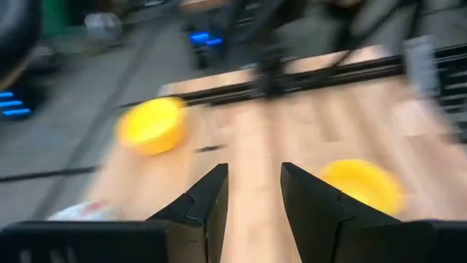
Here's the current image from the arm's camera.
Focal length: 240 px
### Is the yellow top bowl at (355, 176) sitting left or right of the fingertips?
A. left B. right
B.

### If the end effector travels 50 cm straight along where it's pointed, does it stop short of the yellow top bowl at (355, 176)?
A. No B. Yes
A.

